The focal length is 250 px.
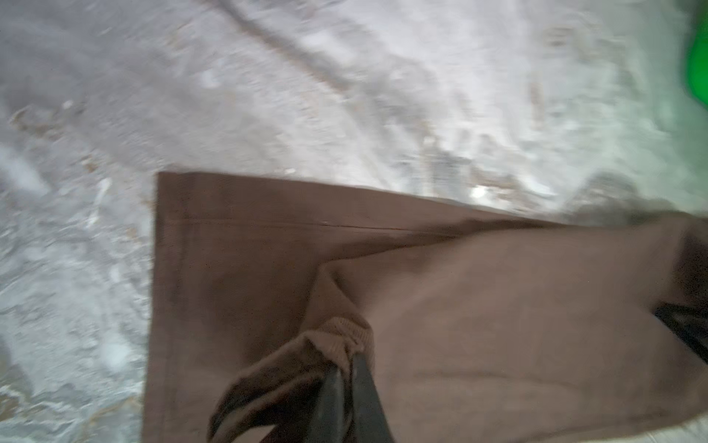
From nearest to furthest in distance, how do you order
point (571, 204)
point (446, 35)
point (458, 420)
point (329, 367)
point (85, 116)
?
point (329, 367) → point (85, 116) → point (446, 35) → point (458, 420) → point (571, 204)

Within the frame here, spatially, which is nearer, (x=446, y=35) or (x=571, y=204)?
(x=446, y=35)

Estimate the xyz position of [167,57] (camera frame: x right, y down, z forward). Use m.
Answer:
(-0.108, -0.097, 0.150)

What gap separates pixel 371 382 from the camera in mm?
78

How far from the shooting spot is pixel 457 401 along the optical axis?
0.693ft

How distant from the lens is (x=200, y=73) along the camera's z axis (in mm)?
155

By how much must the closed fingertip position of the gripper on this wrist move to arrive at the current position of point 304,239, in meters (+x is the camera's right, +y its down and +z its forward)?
(-0.029, -0.044, 0.083)

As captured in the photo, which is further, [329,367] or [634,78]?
[634,78]

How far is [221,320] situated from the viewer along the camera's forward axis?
16.8cm

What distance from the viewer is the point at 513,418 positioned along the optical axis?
231 mm

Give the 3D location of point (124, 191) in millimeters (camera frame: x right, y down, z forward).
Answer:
(-135, -21, 150)

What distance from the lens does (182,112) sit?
6.06 inches

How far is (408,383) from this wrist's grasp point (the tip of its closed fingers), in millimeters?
129

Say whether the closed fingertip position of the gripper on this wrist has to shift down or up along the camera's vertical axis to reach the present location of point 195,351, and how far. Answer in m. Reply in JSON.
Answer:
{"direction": "down", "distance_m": 0.026}

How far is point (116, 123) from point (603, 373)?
18.22 inches

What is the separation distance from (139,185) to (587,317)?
394mm

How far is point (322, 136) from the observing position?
0.580 feet

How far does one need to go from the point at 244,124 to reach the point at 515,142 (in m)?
0.225

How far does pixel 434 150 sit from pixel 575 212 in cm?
16.8

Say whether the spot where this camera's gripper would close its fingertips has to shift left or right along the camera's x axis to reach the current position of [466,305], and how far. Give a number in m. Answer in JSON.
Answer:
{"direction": "right", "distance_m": 0.101}

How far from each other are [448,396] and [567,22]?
32.5cm

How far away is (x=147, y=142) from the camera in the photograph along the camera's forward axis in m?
0.151

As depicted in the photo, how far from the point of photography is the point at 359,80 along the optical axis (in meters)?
0.180

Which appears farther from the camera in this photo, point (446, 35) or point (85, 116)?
point (446, 35)

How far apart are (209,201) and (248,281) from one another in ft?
0.181

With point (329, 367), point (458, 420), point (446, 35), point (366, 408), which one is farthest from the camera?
point (458, 420)

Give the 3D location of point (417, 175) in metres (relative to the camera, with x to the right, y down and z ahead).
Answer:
(0.056, -0.039, 0.198)
